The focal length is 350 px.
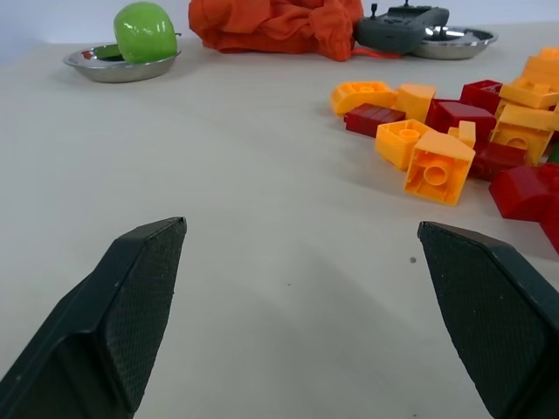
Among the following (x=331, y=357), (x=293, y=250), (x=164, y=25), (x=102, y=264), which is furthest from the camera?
(x=164, y=25)

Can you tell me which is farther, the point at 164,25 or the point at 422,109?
the point at 164,25

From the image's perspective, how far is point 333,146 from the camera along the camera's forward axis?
27.4 cm

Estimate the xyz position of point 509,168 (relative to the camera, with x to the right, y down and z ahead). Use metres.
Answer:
(0.146, -0.027, 0.215)

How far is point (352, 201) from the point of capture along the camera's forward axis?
0.709 ft

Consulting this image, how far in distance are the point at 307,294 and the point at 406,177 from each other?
4.20 inches

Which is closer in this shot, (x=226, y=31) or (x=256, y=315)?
(x=256, y=315)

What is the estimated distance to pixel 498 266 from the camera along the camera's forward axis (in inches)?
2.71

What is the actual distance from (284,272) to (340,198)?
0.075 meters

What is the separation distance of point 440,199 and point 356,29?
367mm

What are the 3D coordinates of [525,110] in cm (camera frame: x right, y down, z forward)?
(16.3, -6.7, 22.5)

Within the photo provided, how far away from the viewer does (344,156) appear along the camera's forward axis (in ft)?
0.853

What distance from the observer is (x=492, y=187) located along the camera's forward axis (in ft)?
0.724

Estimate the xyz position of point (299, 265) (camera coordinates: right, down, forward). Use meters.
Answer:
(0.010, 0.027, 0.169)

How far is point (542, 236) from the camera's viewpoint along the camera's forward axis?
0.188 meters

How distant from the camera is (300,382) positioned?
0.393 feet

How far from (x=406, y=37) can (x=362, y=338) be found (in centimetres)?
45.2

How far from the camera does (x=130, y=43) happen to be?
16.86 inches

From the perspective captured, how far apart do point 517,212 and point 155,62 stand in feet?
1.359

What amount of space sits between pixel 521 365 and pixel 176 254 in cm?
8.2

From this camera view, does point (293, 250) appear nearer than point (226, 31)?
Yes

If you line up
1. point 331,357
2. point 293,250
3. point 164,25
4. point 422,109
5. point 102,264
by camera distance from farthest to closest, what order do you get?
1. point 164,25
2. point 422,109
3. point 293,250
4. point 331,357
5. point 102,264

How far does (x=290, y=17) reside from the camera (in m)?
0.476
